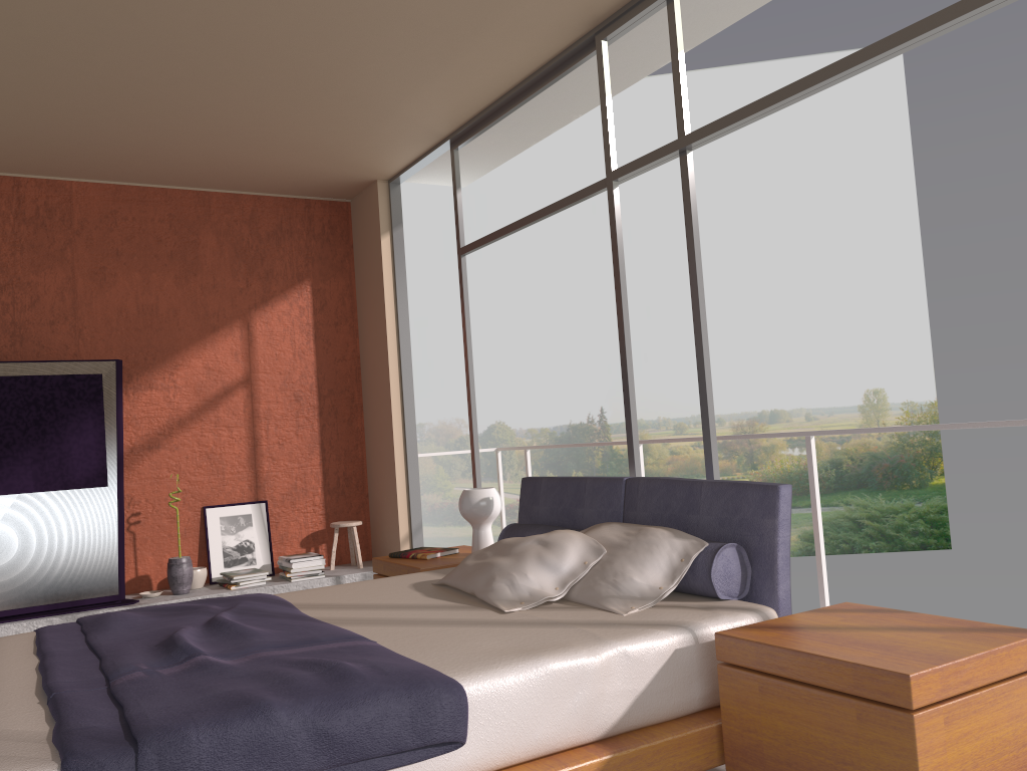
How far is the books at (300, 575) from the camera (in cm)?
635.4
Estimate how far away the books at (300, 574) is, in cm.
633.2
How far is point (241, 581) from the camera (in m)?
6.168
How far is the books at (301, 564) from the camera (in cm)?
635.4
